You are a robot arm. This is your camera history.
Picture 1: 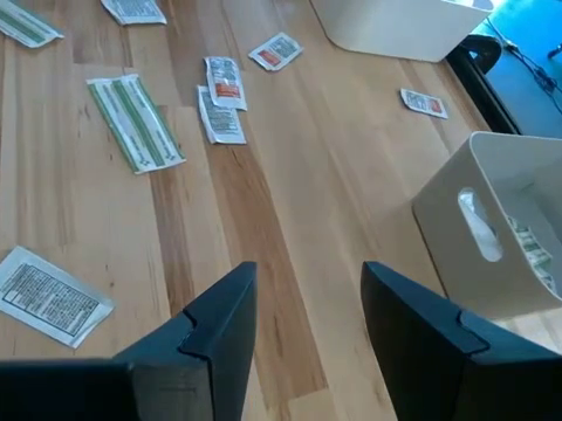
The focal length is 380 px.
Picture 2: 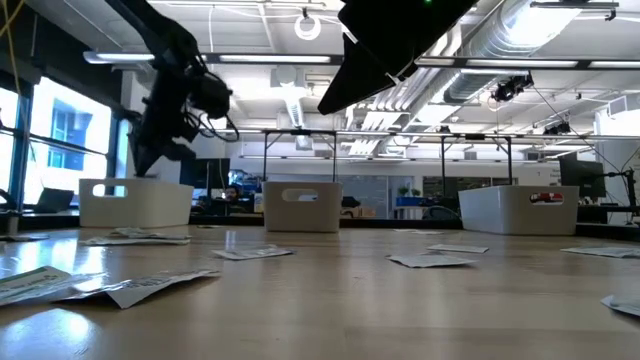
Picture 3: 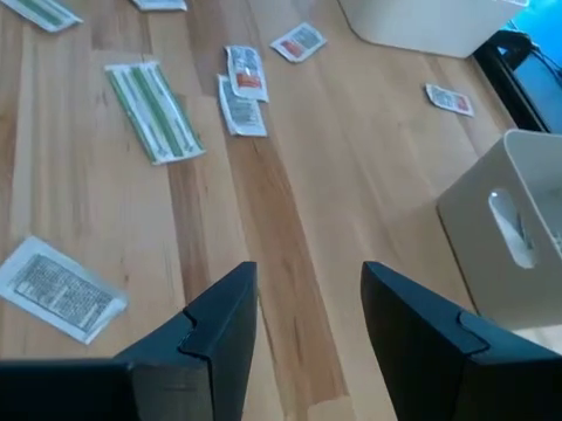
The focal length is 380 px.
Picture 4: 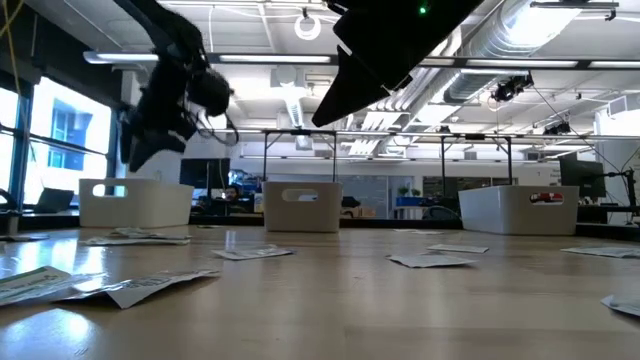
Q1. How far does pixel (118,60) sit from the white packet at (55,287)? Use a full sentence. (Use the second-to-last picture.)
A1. Measured in 3D, the distance from the white packet at (55,287) to pixel (118,60) is 17.7 cm.

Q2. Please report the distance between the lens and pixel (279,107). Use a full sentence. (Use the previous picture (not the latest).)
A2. The distance from the camera to pixel (279,107) comes out to 32.0 cm.

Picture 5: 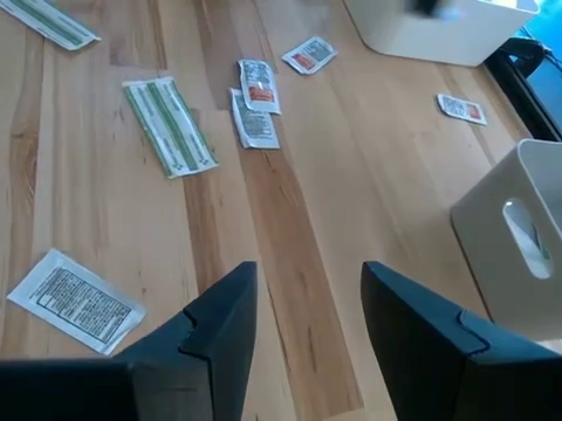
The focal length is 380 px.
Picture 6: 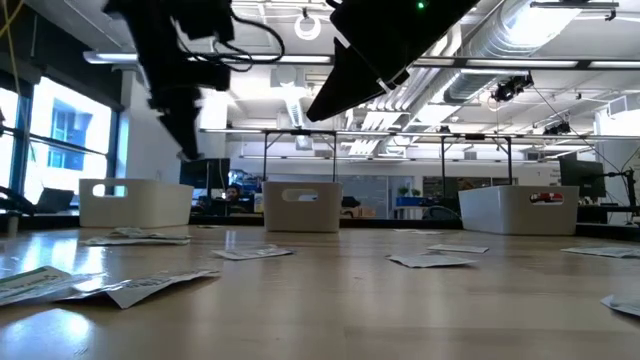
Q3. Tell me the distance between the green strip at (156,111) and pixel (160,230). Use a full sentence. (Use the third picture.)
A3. Measured point to point, the green strip at (156,111) and pixel (160,230) are 9.5 cm apart.

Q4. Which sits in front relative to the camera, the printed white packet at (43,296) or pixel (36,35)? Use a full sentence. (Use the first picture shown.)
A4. The nearer to the camera, of the printed white packet at (43,296) and pixel (36,35), is the printed white packet at (43,296).

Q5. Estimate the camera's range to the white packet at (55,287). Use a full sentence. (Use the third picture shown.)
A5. The distance between the lens and the white packet at (55,287) is 19.7 cm.

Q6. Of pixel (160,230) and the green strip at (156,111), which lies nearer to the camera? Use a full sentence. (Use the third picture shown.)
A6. Between pixel (160,230) and the green strip at (156,111), the one that comes first in depth is pixel (160,230).

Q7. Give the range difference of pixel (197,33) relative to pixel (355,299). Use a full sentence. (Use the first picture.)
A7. Relative to the camera, pixel (197,33) is deeper than pixel (355,299) by 8.0 cm.

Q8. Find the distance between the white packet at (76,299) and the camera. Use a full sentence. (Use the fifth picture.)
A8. The white packet at (76,299) lies at roughly 20.2 cm from the camera.

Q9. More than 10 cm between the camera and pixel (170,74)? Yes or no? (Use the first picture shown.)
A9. Yes

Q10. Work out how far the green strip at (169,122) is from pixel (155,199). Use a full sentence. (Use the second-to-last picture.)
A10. Measured in 3D, the distance from the green strip at (169,122) to pixel (155,199) is 6.8 cm.

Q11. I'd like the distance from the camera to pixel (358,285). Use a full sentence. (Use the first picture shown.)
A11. Relative to the camera, pixel (358,285) sits at a depth of 28.3 cm.

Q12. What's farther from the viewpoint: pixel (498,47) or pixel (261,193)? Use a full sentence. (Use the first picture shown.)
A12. Between pixel (498,47) and pixel (261,193), the more distant from the lens is pixel (498,47).

